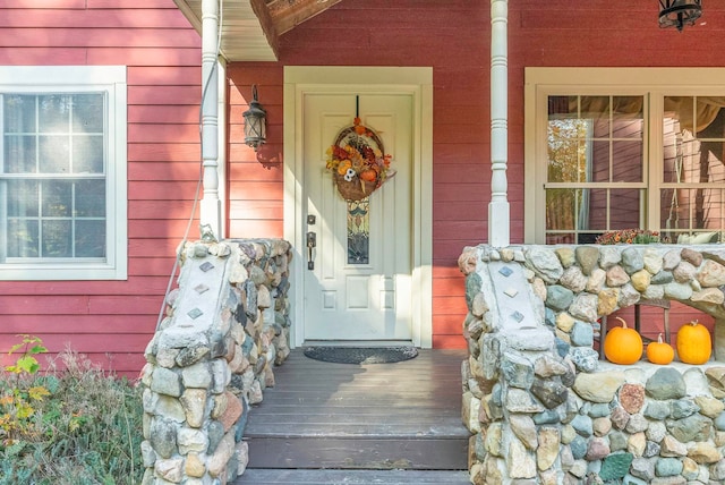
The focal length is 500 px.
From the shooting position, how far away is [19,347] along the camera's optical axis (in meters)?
3.57

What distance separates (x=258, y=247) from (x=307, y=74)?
1.72 m

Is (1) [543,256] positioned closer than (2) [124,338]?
Yes

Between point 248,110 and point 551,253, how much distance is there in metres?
2.39

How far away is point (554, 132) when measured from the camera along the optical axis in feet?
12.7

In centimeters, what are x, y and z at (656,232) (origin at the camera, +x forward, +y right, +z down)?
(350, 207, -7)

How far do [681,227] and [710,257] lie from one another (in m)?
1.69

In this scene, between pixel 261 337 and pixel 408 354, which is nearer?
pixel 261 337

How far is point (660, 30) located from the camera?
3.82 meters

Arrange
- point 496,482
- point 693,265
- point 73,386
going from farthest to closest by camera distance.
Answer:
point 73,386, point 693,265, point 496,482

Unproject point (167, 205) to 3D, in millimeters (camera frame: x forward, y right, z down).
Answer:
(3764, -1480, -279)

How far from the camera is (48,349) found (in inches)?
146

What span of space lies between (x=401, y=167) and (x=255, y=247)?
66.6 inches

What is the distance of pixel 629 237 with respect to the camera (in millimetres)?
2861

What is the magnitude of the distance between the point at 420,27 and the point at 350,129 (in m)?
0.94

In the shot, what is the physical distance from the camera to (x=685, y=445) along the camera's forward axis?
2420mm

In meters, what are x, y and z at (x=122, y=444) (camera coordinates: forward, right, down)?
(2.86, -1.38, 1.16)

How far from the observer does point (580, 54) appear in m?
3.82

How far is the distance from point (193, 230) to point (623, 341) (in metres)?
2.98

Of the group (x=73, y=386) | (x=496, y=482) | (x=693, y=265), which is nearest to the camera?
(x=496, y=482)

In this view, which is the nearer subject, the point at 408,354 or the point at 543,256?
the point at 543,256

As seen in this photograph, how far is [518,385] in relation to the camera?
2037 millimetres

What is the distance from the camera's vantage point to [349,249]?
3936 mm
